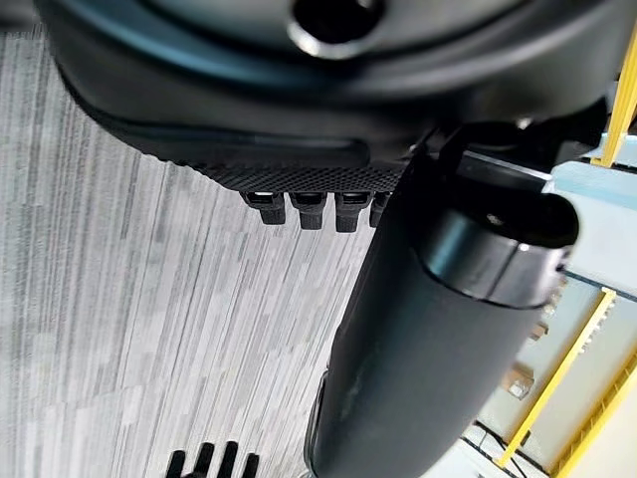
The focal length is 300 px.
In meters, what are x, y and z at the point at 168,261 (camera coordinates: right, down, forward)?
(-0.371, 0.017, 0.672)

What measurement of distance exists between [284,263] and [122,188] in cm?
47.3

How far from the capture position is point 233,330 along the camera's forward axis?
92.6 centimetres

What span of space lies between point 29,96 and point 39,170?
0.11 metres

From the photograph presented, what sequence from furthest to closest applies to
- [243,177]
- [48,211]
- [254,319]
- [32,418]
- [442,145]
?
[254,319], [32,418], [48,211], [243,177], [442,145]

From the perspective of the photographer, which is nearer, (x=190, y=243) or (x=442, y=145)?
(x=442, y=145)

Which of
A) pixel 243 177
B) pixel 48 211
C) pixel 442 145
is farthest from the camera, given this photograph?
pixel 48 211

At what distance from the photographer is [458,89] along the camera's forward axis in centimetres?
4.5

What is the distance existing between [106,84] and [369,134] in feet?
0.14

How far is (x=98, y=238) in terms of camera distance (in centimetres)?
55.3

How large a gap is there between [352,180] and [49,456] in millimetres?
1067

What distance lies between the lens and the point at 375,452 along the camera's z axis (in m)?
0.07

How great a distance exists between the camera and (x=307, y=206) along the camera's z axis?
0.16m

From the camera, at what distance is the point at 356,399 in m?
0.07

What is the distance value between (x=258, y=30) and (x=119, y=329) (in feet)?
2.68

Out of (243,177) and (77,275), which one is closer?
(243,177)

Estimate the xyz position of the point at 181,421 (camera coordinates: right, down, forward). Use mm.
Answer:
(-497, 545, 979)

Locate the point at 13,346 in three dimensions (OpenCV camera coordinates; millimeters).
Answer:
(-593, 169, 542)

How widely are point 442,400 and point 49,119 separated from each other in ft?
2.02

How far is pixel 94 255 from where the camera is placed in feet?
1.85

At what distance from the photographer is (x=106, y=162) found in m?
0.50

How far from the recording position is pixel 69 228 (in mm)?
514

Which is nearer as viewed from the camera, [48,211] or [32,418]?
[48,211]
